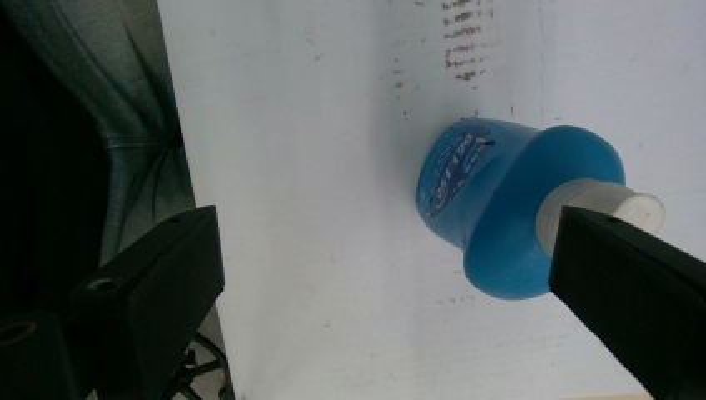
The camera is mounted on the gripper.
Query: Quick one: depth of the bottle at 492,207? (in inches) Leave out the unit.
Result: 6.3
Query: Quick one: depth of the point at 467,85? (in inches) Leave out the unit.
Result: 11.5
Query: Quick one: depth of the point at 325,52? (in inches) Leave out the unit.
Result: 11.3
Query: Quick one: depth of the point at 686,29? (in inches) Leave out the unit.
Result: 11.1
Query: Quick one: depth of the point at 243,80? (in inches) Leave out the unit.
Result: 11.5
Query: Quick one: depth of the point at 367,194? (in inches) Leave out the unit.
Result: 12.2
